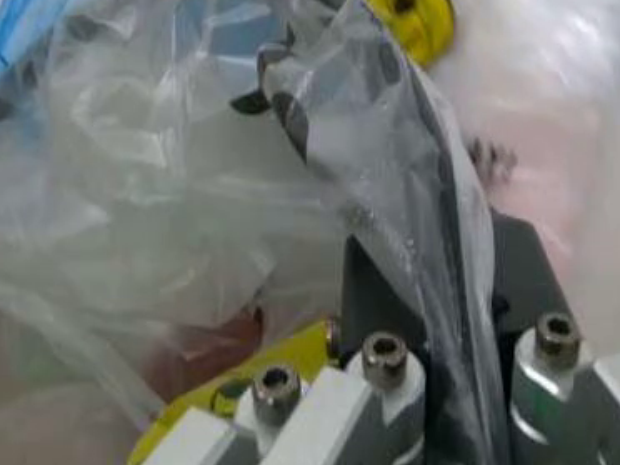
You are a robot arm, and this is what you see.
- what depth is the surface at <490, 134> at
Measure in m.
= 0.337
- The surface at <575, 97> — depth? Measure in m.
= 0.302
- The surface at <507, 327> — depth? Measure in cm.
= 9.5
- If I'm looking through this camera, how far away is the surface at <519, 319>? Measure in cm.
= 9.6
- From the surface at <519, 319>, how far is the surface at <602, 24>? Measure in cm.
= 25.1
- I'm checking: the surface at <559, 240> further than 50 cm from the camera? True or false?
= false
